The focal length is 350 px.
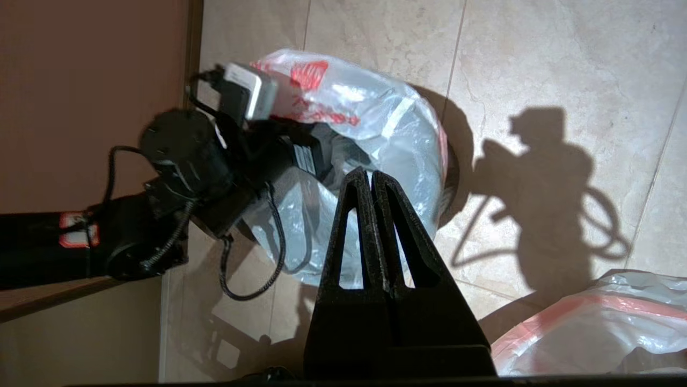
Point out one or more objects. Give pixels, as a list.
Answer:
- bin (450,177)

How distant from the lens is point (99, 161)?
0.720 m

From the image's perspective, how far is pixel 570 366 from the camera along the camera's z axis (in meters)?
0.456

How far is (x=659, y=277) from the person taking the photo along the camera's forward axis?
478mm

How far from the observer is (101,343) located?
2.838 feet

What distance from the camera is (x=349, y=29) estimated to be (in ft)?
2.191

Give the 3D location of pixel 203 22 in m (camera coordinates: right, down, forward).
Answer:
(-0.339, -0.418, 0.836)

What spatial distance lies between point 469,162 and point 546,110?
136mm

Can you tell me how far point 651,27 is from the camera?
466 mm

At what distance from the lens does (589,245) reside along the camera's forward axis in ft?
1.695

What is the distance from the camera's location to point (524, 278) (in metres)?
0.561

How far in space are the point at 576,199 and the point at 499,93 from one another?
0.662 ft

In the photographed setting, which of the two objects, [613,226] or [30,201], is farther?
[30,201]

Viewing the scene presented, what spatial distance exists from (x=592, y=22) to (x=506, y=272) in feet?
1.298

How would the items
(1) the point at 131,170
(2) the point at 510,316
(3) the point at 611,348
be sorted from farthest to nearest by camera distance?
1. (1) the point at 131,170
2. (2) the point at 510,316
3. (3) the point at 611,348

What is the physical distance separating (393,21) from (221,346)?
86.2 cm

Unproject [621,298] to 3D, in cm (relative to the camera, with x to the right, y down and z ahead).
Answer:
(37.3, 13.7, 46.0)
